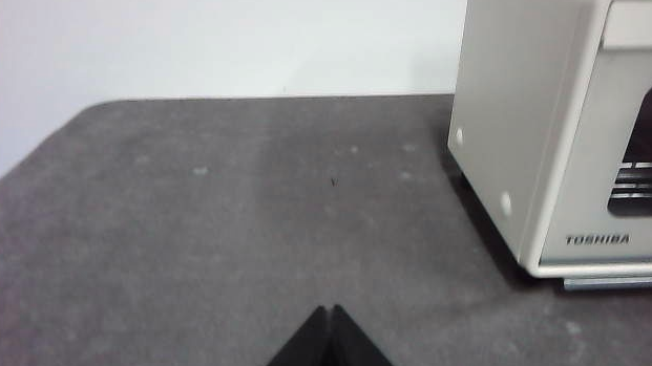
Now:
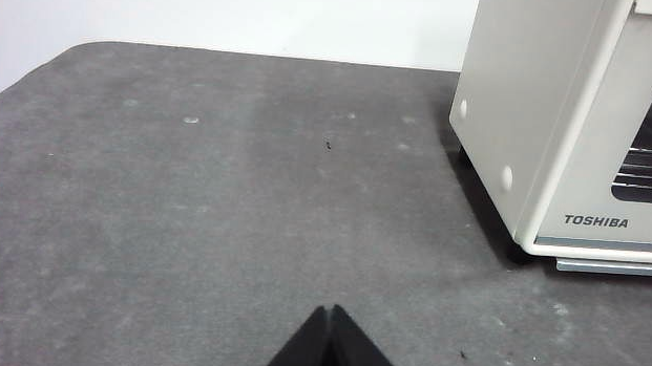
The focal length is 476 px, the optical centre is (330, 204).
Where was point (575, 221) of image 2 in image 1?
[576, 242]
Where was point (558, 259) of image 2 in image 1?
[564, 279]
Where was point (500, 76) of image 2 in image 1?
[489, 104]
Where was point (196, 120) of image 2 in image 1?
[205, 169]
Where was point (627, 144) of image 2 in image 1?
[618, 160]
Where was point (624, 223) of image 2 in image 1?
[625, 240]
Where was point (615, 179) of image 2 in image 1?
[611, 197]
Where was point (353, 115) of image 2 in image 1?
[355, 149]
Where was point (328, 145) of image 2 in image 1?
[333, 182]
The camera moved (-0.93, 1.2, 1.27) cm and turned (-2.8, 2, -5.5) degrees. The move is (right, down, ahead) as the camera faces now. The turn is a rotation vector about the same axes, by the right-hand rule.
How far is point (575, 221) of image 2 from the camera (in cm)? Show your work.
In image 1: (576, 242)
Lens distortion: small
Without the rotation = (576, 242) rotated by (2.8, -2, 5.5) degrees = (551, 240)
Disparity in x = 551 - 575 = -24 px
Pixels from centre = 551 - 330 = 221 px
Depth = (focal length × move right - pixels from centre × move ahead) / disparity = (476 × (-0.93) - 221 × 1.27) / (-24) = (-442.68 - 280.67) / (-24) = -723.35 / (-24) = 30.1 cm
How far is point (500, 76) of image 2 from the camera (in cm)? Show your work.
In image 1: (489, 104)
Lens distortion: small
Without the rotation = (489, 104) rotated by (2.8, -2, 5.5) degrees = (482, 96)
Disparity in y = 96 - 76 = 20 px
Pixels from centre = 96 - 204 = -108 px
Depth = (focal length × move down - pixels from centre × move ahead) / disparity = (476 × 1.2 - (-108) × 1.27) / 20 = (571.2 - (-137.16)) / 20 = 708.36 / 20 = 35.4 cm
